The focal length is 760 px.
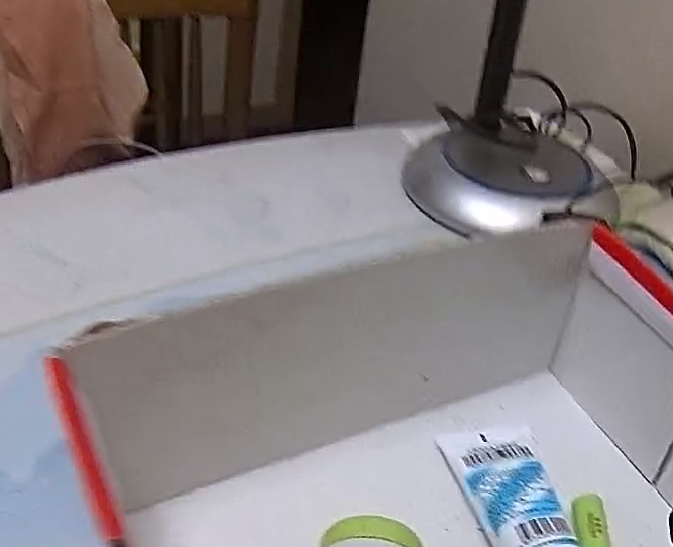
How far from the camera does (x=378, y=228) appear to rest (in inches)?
22.74

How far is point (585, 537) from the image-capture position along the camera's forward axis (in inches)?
13.22

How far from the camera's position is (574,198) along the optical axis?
0.58m

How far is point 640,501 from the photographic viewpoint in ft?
1.23

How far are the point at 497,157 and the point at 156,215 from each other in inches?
10.99

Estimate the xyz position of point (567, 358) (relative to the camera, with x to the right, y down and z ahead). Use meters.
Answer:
(0.138, 0.049, 0.438)

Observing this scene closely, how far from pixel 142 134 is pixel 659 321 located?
1.42 meters

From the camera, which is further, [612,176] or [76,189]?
[612,176]

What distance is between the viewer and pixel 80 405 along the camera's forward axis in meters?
0.27

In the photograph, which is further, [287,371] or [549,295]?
[549,295]

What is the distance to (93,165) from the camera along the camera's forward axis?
45.60 inches

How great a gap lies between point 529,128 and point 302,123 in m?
1.83

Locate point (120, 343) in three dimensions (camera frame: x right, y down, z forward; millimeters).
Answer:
(-88, 26, 299)

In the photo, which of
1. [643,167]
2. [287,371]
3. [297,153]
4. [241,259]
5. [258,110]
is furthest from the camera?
[258,110]

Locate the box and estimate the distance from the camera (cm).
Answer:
[346, 357], 36.8 cm

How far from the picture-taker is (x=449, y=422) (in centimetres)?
41.5

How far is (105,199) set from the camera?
1.931ft

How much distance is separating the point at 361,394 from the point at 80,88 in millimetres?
891
